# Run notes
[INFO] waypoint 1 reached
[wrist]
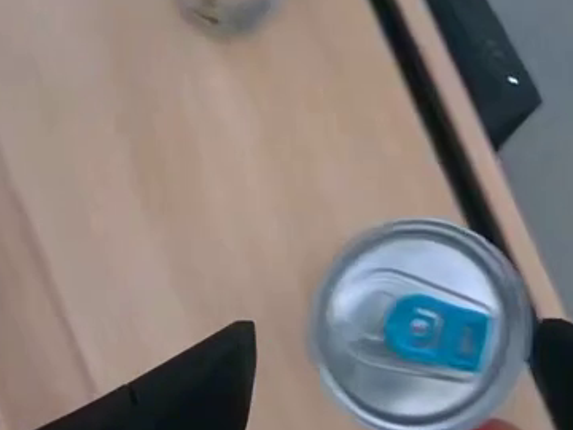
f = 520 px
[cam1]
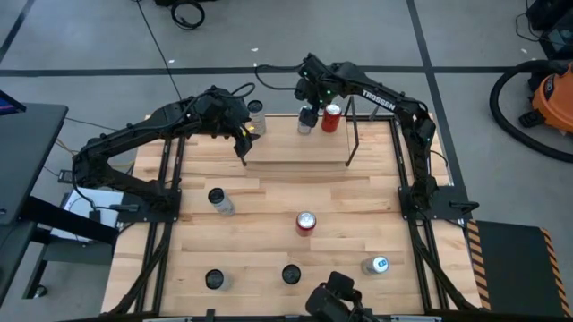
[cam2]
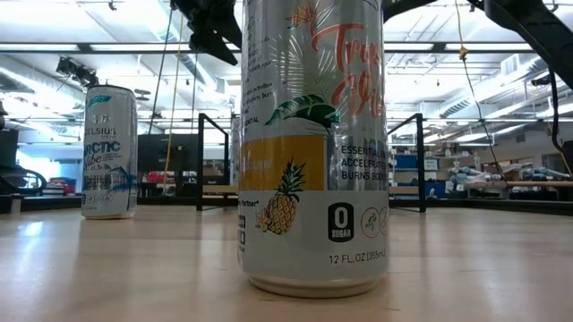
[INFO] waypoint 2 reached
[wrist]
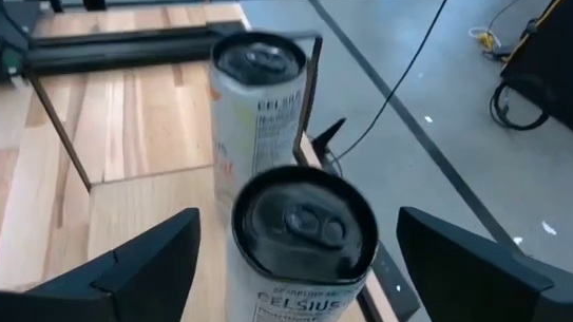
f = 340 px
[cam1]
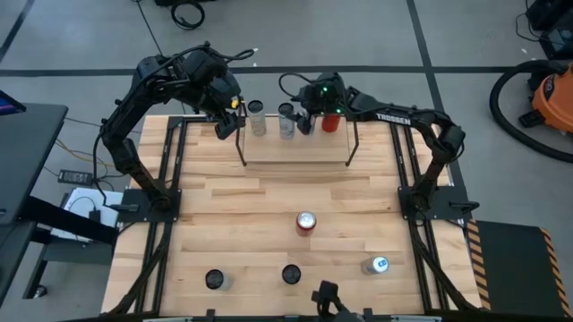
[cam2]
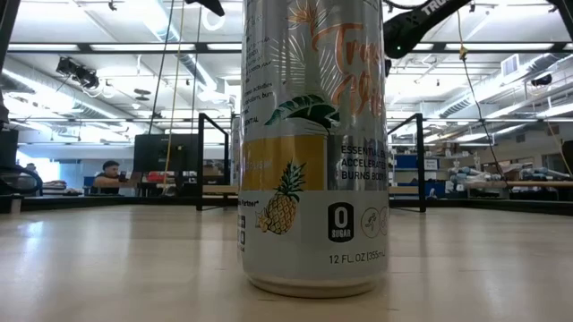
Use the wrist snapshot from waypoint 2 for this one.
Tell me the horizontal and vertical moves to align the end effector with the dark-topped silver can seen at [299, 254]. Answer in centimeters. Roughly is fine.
0 cm left, 1 cm down
